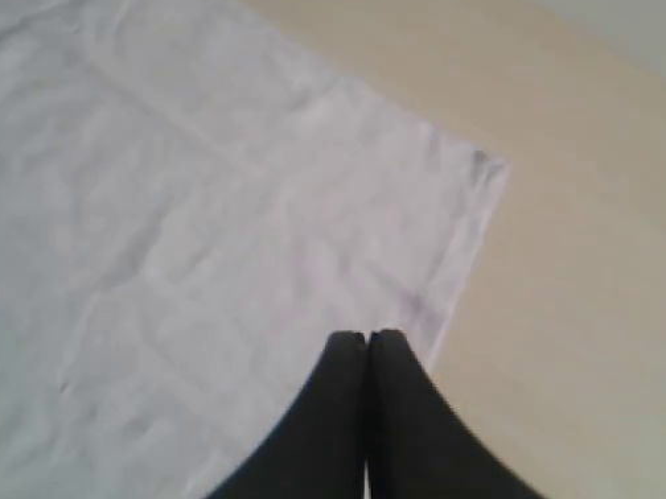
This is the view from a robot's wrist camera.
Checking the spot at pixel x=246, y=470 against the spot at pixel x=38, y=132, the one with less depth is the spot at pixel x=246, y=470.
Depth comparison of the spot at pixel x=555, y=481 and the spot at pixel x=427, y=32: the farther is the spot at pixel x=427, y=32.
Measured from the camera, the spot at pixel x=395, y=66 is 18 inches away.
